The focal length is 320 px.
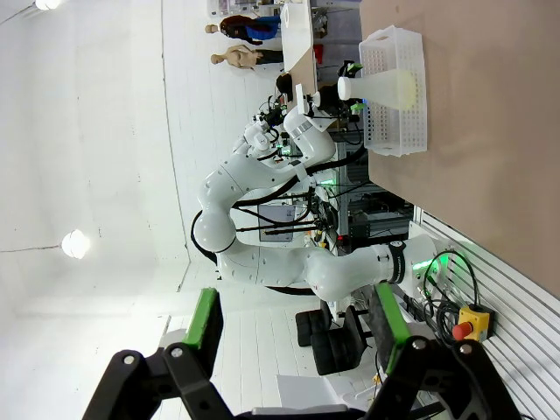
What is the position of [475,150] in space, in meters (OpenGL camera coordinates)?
(0.341, 0.111, -0.482)

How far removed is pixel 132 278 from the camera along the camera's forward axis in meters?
4.45

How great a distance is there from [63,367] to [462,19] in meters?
4.18

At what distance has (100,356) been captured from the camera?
9.737 ft

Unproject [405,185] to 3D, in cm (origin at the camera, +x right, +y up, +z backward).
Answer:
(31.5, 7.1, -76.7)

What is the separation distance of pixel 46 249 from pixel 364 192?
5.08m

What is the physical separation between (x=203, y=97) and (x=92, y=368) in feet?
11.98

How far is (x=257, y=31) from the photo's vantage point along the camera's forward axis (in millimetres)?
3373

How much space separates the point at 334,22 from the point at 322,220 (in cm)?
215.6

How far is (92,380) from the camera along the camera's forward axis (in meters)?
2.62

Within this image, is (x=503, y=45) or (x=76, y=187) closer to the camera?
(x=503, y=45)

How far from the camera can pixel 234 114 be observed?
13.565 feet

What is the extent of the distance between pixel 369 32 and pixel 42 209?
5.29 meters

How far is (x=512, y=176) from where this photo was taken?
0.40 meters

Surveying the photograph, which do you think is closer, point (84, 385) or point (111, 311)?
point (84, 385)

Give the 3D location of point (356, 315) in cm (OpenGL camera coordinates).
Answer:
(61.9, -84.3, -249.9)

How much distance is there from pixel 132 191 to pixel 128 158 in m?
0.48

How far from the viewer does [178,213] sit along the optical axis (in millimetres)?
4482

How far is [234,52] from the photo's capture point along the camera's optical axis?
3.62m

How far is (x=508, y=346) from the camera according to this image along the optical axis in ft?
1.79

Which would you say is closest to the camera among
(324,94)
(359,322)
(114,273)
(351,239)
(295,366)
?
(324,94)

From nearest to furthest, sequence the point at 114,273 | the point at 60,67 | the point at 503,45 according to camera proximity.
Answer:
the point at 503,45 → the point at 60,67 → the point at 114,273

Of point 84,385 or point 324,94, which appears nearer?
point 324,94
